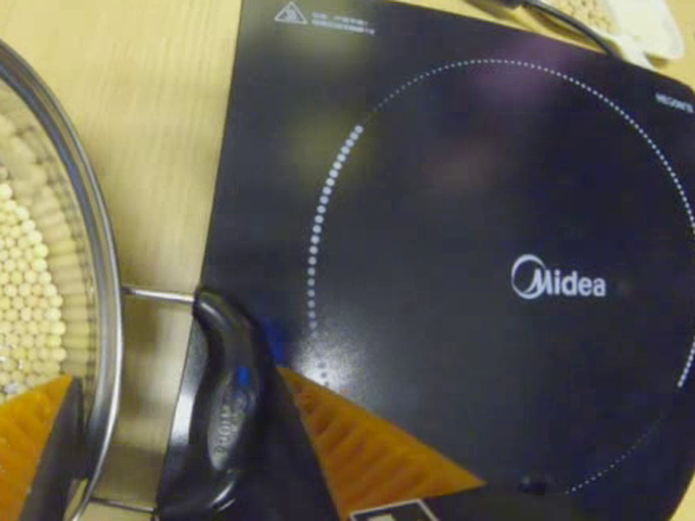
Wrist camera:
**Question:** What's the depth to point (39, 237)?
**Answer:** 176 mm

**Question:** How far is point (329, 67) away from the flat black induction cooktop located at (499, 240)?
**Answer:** 118 mm

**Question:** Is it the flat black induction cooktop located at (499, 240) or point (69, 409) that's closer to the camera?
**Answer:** Point (69, 409)

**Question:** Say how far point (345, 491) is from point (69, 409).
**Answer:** 77 mm

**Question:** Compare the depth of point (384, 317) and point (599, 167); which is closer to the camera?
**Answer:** Point (384, 317)

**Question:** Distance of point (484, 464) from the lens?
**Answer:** 211 mm

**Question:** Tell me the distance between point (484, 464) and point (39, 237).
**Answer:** 225 mm

